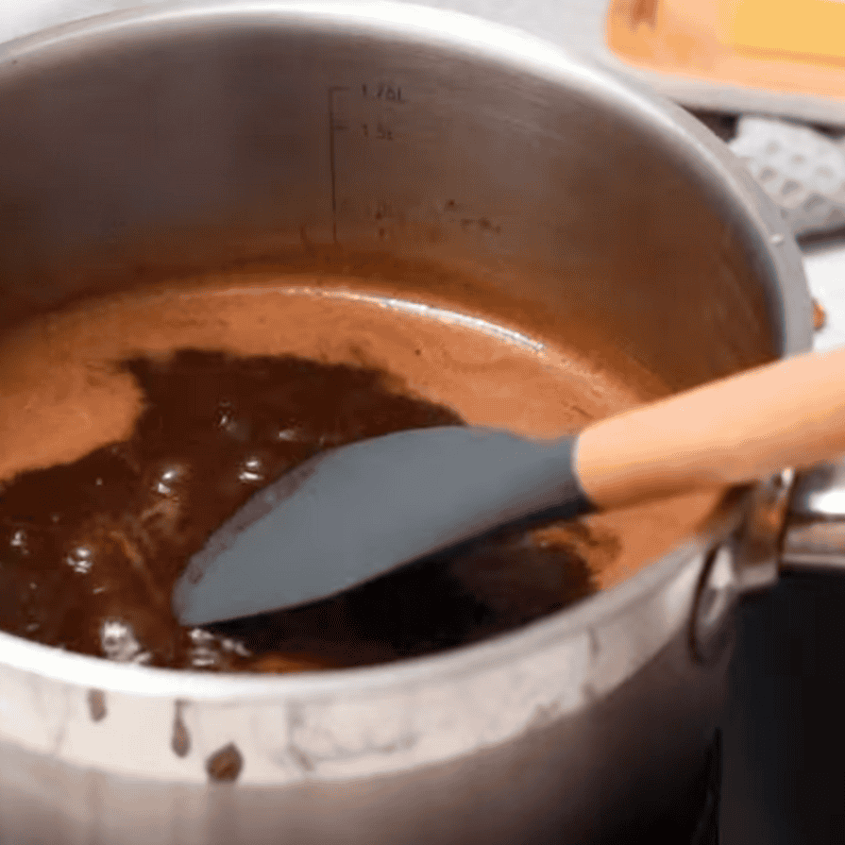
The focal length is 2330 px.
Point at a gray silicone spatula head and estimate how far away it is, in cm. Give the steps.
Position in the image: (374, 516)
Opposite edges: (173, 591), (571, 448)
Size in the image = √((571 − 173)² + (591 − 448)²) = 423 px
Real size ≈ 7.2 cm
Depth = focal length × real size ÷ size in the image = 2330 × 7.2 ÷ 423 = 39.7 cm
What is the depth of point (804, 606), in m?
0.429
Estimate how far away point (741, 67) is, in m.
0.542
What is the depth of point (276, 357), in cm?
49.8
